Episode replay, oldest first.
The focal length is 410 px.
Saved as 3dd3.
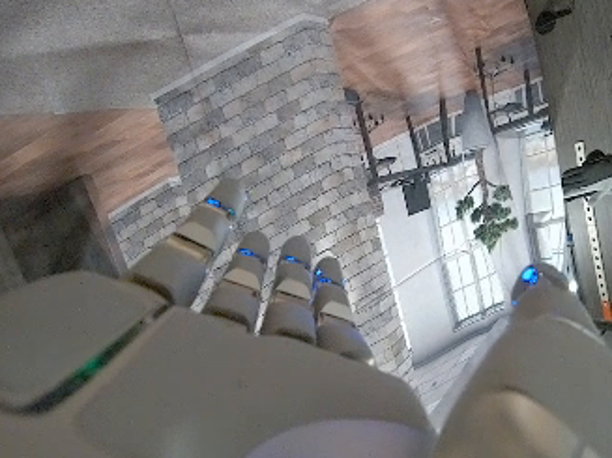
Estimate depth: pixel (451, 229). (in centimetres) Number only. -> 78.1
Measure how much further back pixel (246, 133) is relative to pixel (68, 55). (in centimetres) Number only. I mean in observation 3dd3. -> 10.1
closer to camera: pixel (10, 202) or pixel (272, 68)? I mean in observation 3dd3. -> pixel (10, 202)
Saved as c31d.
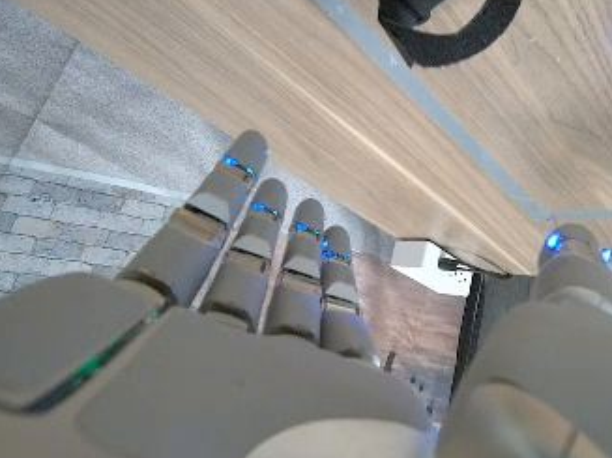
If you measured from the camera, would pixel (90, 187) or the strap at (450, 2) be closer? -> strap at (450, 2)
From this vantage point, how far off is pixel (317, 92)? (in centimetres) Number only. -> 36.4
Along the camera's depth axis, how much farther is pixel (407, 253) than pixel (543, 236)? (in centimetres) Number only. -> 18.1
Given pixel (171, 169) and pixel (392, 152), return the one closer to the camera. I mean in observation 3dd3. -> pixel (171, 169)
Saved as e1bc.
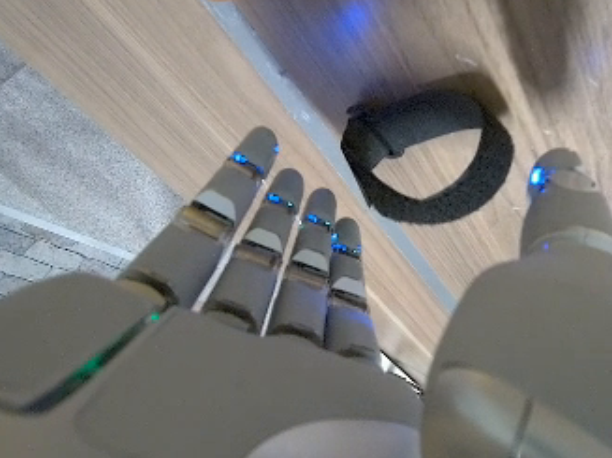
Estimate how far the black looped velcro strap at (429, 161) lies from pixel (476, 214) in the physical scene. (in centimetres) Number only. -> 4.1
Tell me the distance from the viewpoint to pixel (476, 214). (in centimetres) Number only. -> 21.7
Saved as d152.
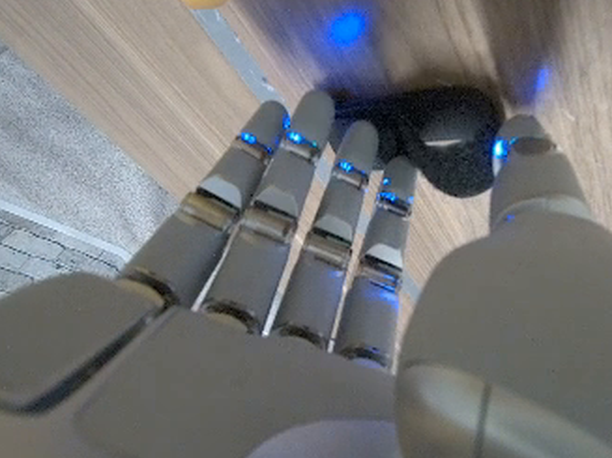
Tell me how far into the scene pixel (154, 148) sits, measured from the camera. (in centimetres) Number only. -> 38.1
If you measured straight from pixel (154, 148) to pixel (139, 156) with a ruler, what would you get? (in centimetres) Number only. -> 4.8
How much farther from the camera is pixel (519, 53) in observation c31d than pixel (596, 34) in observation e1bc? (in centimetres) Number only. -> 12.5
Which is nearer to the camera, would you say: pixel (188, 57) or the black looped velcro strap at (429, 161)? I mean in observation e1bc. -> black looped velcro strap at (429, 161)
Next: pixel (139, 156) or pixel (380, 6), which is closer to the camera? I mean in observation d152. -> pixel (380, 6)
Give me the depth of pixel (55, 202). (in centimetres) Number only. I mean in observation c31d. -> 45.0
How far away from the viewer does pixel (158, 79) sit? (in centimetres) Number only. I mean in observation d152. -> 27.7
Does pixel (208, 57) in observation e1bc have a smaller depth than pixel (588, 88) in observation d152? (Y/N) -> N
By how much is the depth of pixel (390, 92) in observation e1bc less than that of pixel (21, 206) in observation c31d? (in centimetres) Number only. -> 25.1
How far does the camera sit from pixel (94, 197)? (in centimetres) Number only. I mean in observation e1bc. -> 45.4
